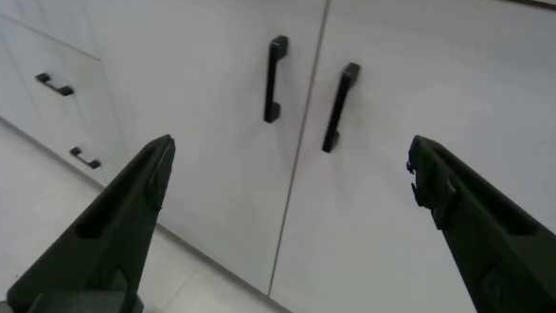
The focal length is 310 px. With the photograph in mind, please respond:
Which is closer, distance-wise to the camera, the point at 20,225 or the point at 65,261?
the point at 65,261

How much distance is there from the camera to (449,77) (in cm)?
24.9

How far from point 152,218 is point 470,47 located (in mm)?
248

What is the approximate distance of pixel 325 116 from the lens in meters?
0.33

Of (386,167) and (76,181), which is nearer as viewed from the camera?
(386,167)

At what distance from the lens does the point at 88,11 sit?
45.9 cm

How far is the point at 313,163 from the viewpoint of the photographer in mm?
381

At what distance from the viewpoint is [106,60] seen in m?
0.51

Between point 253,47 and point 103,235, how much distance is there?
294 millimetres

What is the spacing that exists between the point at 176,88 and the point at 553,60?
413mm

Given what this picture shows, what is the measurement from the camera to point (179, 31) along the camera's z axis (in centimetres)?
38.1

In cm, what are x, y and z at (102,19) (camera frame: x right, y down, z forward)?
(-26.3, -20.5, 44.9)

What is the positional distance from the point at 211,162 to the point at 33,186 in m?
0.80

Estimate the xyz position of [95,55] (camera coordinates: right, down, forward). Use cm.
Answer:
(-31.4, -17.3, 51.6)

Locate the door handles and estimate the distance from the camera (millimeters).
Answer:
(335,113), 293 millimeters

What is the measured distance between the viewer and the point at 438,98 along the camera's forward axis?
0.26m

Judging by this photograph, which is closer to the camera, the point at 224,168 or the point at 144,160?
the point at 144,160

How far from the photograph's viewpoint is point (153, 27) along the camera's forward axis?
0.40 m
